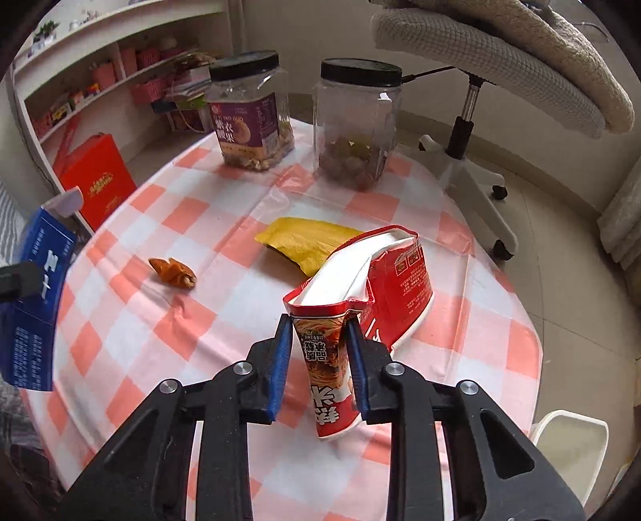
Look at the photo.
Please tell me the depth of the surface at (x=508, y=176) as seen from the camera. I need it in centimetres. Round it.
The surface at (x=508, y=176) sits about 83 cm away.
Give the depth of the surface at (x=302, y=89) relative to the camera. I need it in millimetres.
1020 mm, roughly.
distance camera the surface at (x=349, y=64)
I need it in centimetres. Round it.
20 cm, roughly.
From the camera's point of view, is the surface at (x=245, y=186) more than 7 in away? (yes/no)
Yes
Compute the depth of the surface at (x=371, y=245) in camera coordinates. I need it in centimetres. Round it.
About 14 cm from the camera.
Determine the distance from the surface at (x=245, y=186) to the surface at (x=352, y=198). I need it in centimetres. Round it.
I'd say 15 cm.
